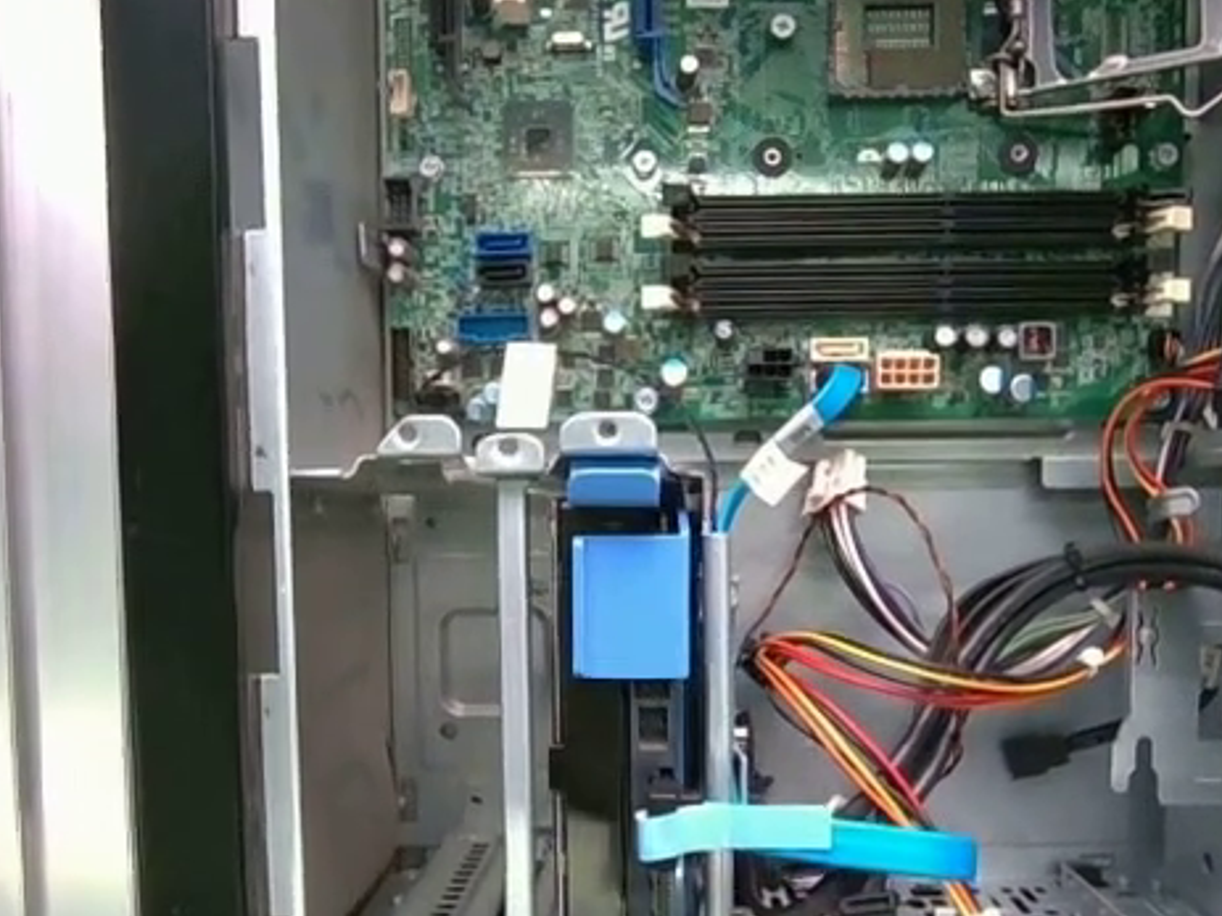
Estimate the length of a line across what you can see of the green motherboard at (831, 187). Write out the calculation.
Real size: about 24.0 cm
Edge pixels: (386, 187), (1181, 187)
Size in the image = 1181 - 386 = 795 px
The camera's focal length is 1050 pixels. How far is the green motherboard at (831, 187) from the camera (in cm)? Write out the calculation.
Depth = focal length * real size / size in the image = 1050 * 24.0 / 795 = 31.7 cm
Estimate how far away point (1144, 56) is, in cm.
29.6
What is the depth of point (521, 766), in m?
0.195
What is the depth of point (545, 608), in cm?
19.6
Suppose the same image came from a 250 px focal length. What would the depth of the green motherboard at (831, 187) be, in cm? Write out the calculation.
Depth = focal length * real size / size in the image = 250 * 24.0 / 795 = 7.5 cm
